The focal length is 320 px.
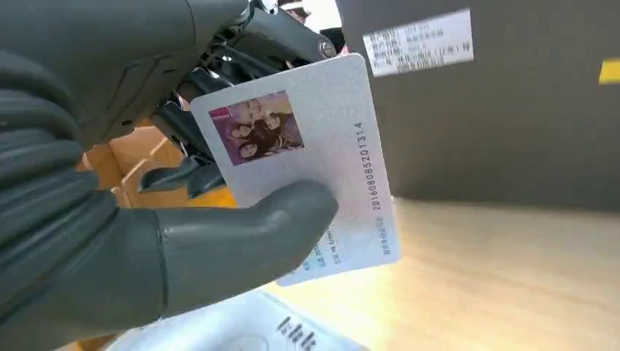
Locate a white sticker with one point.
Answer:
(421, 42)

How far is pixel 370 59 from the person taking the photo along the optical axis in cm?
21.8
